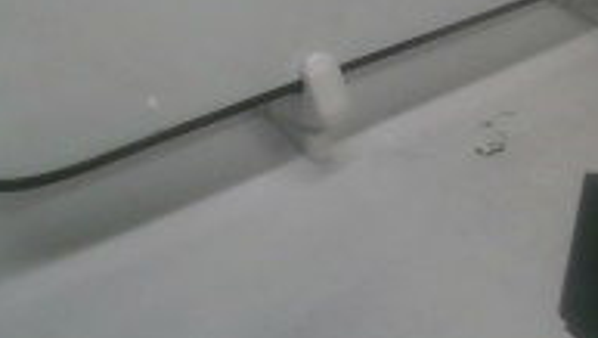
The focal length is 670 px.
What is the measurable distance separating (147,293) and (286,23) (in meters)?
0.090

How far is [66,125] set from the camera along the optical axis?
16.7 centimetres

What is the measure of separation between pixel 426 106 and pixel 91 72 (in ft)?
0.432

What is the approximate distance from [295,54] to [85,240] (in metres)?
0.084

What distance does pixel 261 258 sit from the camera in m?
0.194

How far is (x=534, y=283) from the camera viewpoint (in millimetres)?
207

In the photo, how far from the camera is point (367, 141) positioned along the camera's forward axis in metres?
0.237

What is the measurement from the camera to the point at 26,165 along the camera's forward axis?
0.529 ft

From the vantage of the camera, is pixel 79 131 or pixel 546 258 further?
pixel 546 258

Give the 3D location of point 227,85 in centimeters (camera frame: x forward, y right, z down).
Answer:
(19.3, -2.1, -2.4)

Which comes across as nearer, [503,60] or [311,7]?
[311,7]

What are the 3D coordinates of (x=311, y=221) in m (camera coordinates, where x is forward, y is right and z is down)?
(0.207, 0.003, 0.016)

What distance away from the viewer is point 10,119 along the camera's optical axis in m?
0.158

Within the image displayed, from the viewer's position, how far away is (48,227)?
18.7cm

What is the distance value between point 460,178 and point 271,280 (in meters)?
0.079

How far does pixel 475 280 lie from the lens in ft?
0.668

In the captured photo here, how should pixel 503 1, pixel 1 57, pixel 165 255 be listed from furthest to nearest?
1. pixel 503 1
2. pixel 165 255
3. pixel 1 57

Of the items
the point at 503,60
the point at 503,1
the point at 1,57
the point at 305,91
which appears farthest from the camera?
the point at 503,60

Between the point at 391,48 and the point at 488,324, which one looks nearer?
the point at 488,324

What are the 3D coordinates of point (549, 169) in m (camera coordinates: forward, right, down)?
(0.243, 0.084, 0.000)

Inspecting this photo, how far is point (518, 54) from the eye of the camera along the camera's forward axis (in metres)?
0.290

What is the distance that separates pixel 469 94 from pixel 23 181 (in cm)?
17.1

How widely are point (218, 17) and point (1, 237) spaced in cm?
8.8
